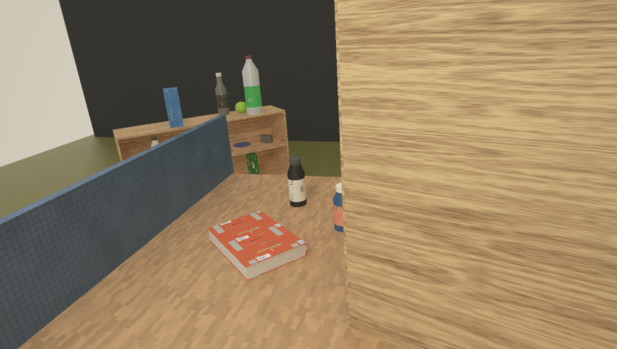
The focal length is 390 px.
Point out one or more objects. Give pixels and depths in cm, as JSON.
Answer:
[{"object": "book", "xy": [256, 244], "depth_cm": 79.2}, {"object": "bottle", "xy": [296, 183], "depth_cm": 99.3}]

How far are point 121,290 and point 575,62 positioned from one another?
2.504 feet

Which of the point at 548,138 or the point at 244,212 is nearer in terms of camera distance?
the point at 548,138

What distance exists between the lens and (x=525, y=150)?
0.383 meters

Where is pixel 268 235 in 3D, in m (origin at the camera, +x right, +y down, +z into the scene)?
(-0.085, 0.128, 0.826)

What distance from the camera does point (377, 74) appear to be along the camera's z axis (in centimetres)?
44.3

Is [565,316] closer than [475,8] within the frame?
No

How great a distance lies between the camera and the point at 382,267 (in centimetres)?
52.8

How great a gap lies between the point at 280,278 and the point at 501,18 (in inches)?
21.71

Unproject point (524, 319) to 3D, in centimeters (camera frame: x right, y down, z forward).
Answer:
(24.3, 16.3, 44.0)

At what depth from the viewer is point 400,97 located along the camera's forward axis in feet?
1.431

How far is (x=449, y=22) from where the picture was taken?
0.384 metres

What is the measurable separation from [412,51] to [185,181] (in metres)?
0.772

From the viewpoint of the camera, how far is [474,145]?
0.408 meters

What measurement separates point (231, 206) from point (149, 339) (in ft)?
1.556

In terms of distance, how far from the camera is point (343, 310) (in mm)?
637

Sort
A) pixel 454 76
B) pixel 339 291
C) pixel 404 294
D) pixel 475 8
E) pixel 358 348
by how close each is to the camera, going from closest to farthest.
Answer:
pixel 475 8
pixel 454 76
pixel 404 294
pixel 358 348
pixel 339 291

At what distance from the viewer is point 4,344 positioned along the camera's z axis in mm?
583
